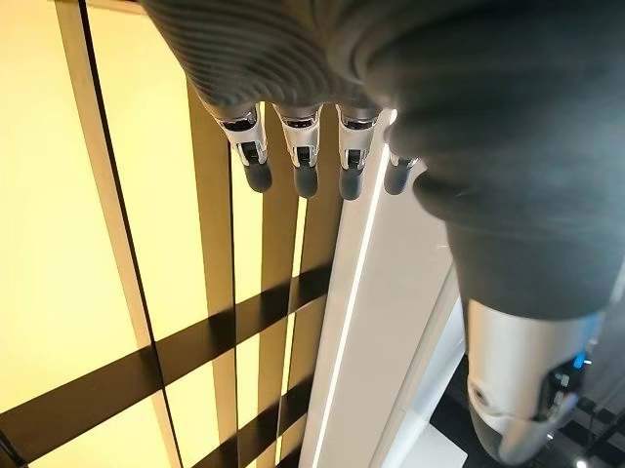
Query: Find which of pixel (431,52) and pixel (257,74) lies farther from the camera.
Result: pixel (257,74)
Query: So how far is pixel (279,38) from pixel (499,453)? [cm]
Result: 11.2
Query: Tell me how far into the scene pixel (279,38) sits, measured from the camera. [cm]
Result: 6.8
